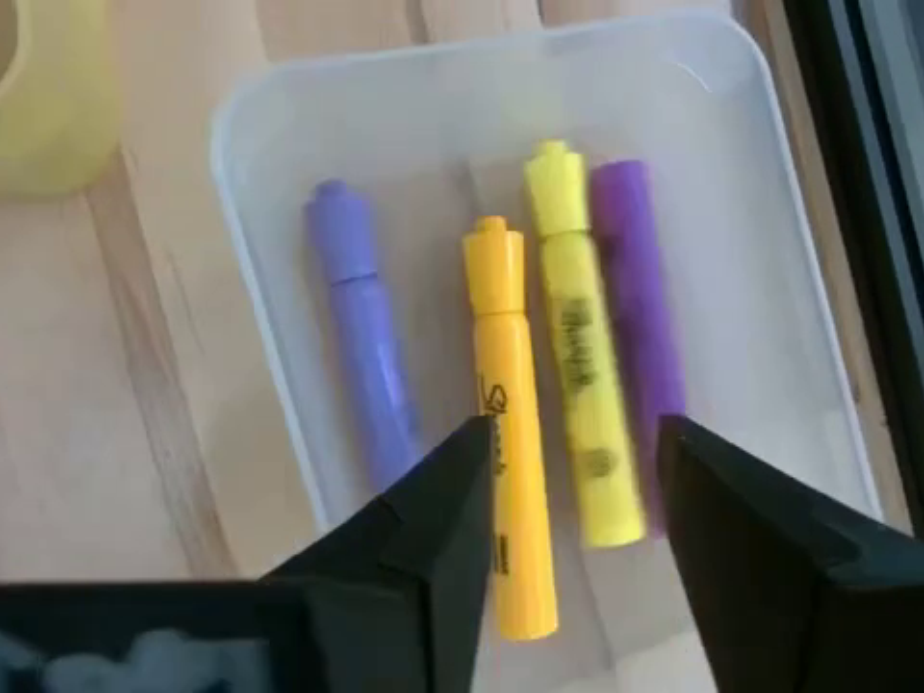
### Scanning the image column by column from right to left, which do you reach first, the pale purple marker at <355, 328> or the darker purple marker at <626, 272>?
the darker purple marker

### If this photo were printed mirror-reversed across a two-page spread, which page would the darker purple marker at <626, 272> be on, left or right?
left

